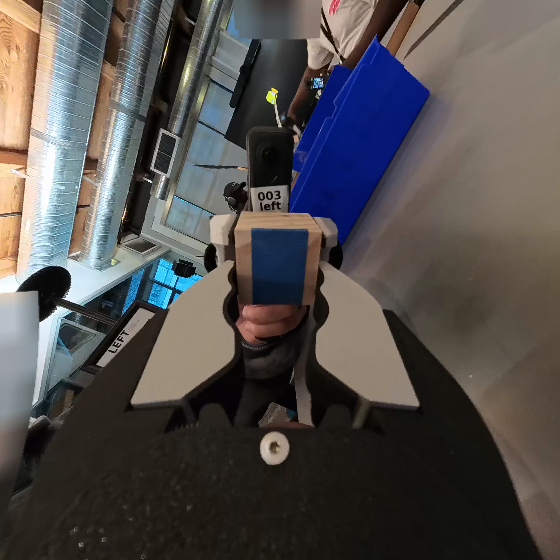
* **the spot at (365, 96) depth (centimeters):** 32.1
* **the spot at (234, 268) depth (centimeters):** 11.9
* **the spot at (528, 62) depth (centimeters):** 19.1
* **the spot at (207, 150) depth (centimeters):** 473.7
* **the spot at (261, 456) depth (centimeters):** 4.8
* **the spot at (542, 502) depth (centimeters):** 9.0
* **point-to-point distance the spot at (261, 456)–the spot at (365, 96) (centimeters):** 40.7
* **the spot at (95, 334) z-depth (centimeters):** 381.6
